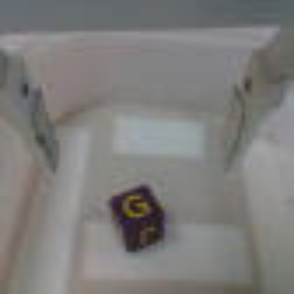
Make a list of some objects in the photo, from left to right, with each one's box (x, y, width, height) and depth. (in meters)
white plastic bin: [4, 28, 290, 266]; 0.416 m
purple letter cube: [108, 186, 56, 66]; 0.291 m

